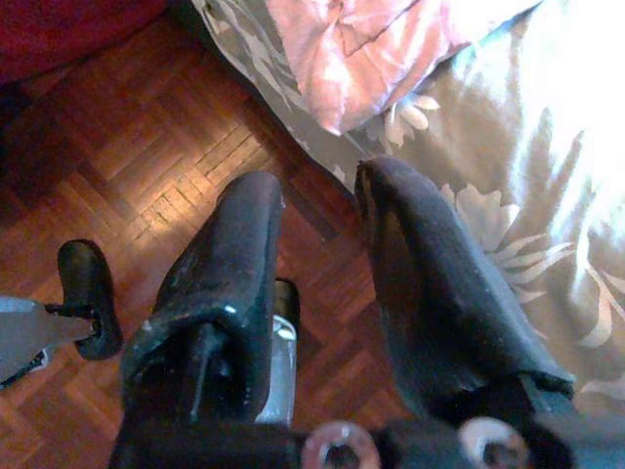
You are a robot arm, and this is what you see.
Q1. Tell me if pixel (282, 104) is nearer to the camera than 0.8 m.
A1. yes

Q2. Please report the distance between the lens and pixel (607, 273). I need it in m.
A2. ~0.285 m

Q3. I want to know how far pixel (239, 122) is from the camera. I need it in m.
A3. ~0.666 m

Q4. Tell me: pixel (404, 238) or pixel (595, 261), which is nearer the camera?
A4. pixel (404, 238)

